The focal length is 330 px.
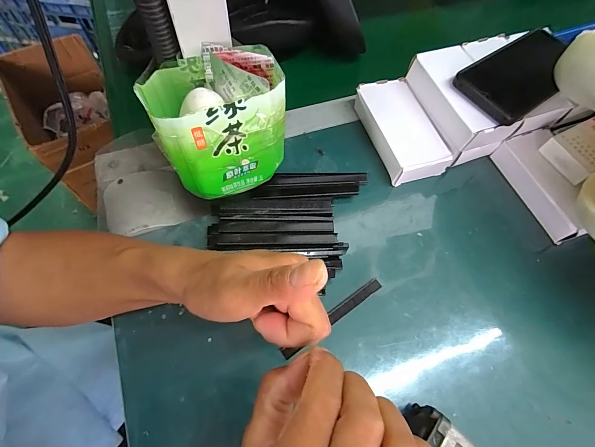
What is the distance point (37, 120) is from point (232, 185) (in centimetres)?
104.2

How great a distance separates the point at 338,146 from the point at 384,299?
0.186 metres

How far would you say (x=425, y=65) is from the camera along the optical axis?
366 mm

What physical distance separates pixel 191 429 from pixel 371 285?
0.630 feet

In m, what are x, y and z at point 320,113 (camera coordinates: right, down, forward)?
(0.030, -0.139, 0.412)

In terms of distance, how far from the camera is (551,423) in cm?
27.4

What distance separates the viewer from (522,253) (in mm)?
343

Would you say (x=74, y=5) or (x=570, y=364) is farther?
(x=74, y=5)

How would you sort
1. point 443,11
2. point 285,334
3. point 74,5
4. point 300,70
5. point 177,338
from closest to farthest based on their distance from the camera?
point 285,334
point 177,338
point 300,70
point 443,11
point 74,5

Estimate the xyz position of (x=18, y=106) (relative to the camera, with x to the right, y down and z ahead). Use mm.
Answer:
(-825, -345, 964)

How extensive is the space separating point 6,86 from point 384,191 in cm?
116.6

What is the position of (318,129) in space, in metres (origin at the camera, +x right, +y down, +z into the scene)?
(0.026, -0.116, 0.400)

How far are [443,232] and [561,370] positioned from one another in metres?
0.157

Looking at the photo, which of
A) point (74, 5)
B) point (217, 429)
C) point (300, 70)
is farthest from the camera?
point (74, 5)

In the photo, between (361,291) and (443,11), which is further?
(443,11)

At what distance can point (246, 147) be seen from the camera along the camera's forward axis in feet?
0.868

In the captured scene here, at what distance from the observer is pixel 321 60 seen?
0.470 meters

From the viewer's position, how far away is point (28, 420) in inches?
13.09

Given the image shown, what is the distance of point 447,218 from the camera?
0.355m

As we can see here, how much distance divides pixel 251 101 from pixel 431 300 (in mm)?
240

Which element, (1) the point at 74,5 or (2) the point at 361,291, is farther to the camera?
(1) the point at 74,5

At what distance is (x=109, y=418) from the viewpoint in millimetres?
388

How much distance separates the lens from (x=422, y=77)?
0.375 meters
